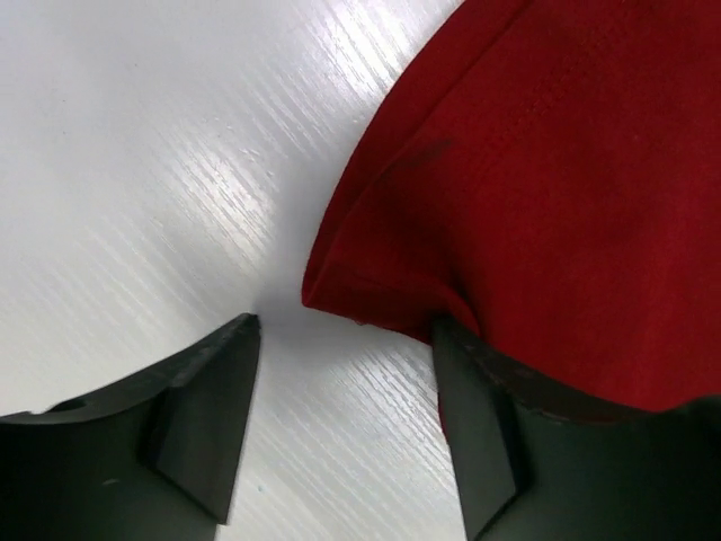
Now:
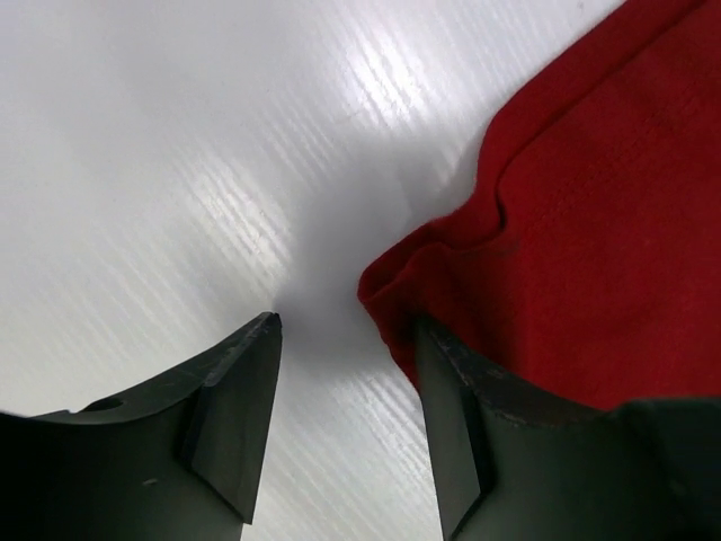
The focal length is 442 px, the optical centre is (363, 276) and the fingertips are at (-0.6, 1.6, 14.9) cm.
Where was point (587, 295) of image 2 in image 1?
[574, 203]
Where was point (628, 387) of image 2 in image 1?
[622, 299]
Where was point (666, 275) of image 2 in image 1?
[656, 174]
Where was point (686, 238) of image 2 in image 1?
[676, 130]
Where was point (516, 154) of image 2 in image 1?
[482, 54]
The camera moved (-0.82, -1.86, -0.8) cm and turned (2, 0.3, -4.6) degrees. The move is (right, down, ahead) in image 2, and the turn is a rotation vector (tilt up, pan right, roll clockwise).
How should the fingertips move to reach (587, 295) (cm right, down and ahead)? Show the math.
Match in image 1: (574, 203)
Lens distortion: small
Without the rotation = (574, 203) rotated by (-2, -0.3, 4.6) degrees = (575, 236)
Parallax in y = 236 - 295 = -59 px
Pixels from centre = 236 - 276 = -40 px
Depth = (focal length · move down - pixels from centre · move ahead) / parallax = (442 · (-1.86) - (-40) · (-0.8)) / (-59) = (-822.12 - 32) / (-59) = -854.12 / (-59) = 14.5 cm
Right of the camera = (x - centre x) · depth / focal length = (587 - 363) · 14.5 / 442 = 7.3 cm
Down from the camera = (y - centre y) · depth / focal length = (295 - 276) · 14.5 / 442 = 0.6 cm
From the fingertips = (right, down, depth) - fingertips = (7.3, 0.6, 14.5) - (-0.6, 1.6, 14.9) = (7.9, -1.0, -0.4) cm
Would closing now pinch that exact spot? no
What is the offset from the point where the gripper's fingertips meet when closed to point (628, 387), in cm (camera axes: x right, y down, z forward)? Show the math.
Match in image 1: (622, 299)
Lens distortion: small
Without the rotation = (622, 299) rotated by (-2, -0.3, 4.6) degrees = (616, 335)
Parallax in y = 335 - 387 = -52 px
Pixels from centre = 335 - 276 = 59 px
Depth = (focal length · move down - pixels from centre · move ahead) / parallax = (442 · (-1.86) - 59 · (-0.8)) / (-52) = (-822.12 - (-47.2)) / (-52) = -774.92 / (-52) = 14.9 cm
Right of the camera = (x - centre x) · depth / focal length = (628 - 363) · 14.9 / 442 = 8.9 cm
Down from the camera = (y - centre y) · depth / focal length = (387 - 276) · 14.9 / 442 = 3.7 cm
From the fingertips = (right, down, depth) - fingertips = (8.9, 3.7, 14.9) - (-0.6, 1.6, 14.9) = (9.5, 2.1, 0.0) cm
Would closing now pinch that exact spot? no
